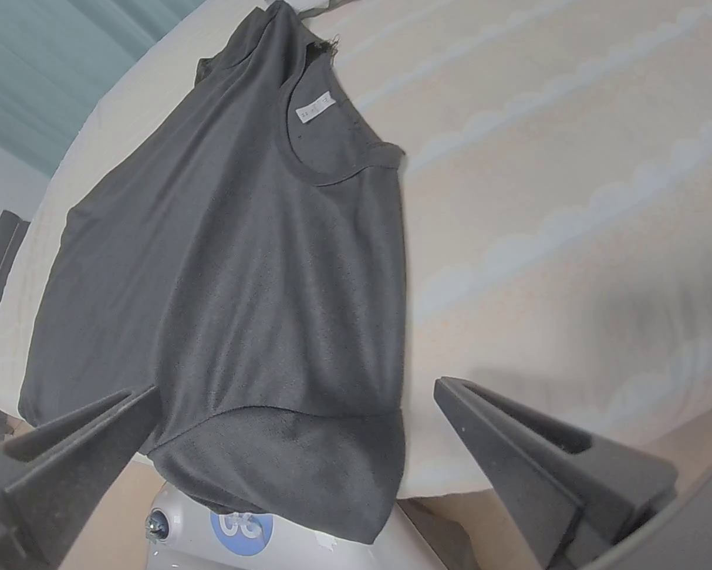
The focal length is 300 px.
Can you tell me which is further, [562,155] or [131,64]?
[131,64]

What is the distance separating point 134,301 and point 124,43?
1788 mm

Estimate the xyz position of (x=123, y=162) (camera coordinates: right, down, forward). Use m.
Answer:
(-0.365, -0.187, 0.364)

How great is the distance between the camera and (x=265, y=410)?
151 millimetres

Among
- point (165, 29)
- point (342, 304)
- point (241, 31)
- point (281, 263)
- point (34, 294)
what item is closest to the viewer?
point (342, 304)

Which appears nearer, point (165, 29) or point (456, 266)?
point (456, 266)

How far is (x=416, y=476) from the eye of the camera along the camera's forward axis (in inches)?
5.01

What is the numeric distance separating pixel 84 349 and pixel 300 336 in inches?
10.75

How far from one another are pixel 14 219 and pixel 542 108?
2.86 m

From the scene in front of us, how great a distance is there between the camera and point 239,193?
21.6 cm

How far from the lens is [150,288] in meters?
0.22

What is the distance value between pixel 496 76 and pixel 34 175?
2986 mm

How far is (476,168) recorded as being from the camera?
153 millimetres

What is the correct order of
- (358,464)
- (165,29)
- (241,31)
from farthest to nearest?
(165,29) > (241,31) > (358,464)

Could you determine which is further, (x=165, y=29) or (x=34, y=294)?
(x=165, y=29)

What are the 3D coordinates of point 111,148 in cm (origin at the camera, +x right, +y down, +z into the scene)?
(-51.2, -28.1, 46.7)

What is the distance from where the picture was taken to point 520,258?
131mm

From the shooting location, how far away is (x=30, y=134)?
1193 millimetres

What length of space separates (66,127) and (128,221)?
7.115ft

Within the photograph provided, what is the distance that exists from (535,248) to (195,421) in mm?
204

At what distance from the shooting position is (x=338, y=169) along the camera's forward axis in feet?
0.61

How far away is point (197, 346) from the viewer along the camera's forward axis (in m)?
0.18

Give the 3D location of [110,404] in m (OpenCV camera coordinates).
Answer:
(-0.065, 0.036, 0.065)
